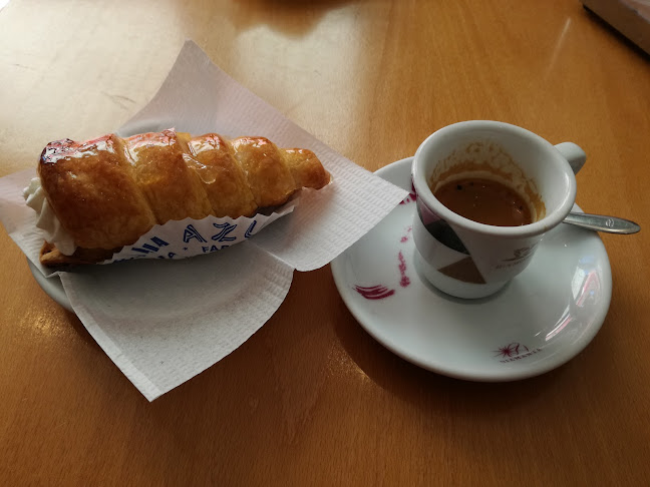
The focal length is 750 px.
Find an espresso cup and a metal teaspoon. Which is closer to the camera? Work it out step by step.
Espresso cup: at (481, 242), depth ≈ 28.7 cm
Metal teaspoon: at (602, 222), depth ≈ 33.2 cm
Depths: 28.7 < 33.2
Answer: espresso cup
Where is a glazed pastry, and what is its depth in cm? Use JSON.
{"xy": [157, 187], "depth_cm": 30.6}
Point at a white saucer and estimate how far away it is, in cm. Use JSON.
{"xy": [483, 324], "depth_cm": 31.1}
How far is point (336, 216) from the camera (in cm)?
33.6
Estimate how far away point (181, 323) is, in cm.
30.2
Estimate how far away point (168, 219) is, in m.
0.311
